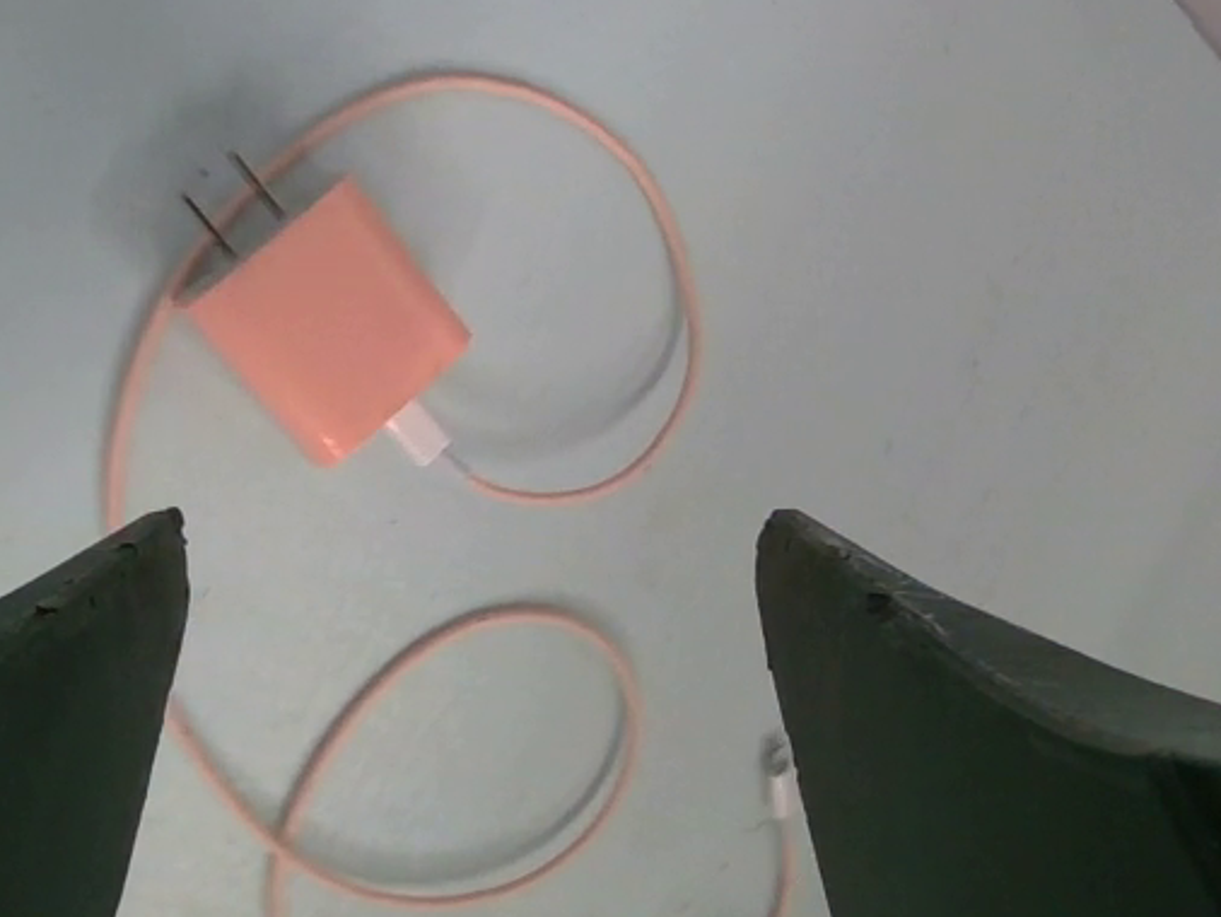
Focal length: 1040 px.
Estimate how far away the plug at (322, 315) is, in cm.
20.1
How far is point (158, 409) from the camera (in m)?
0.212
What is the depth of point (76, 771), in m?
0.109
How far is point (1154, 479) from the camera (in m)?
0.352
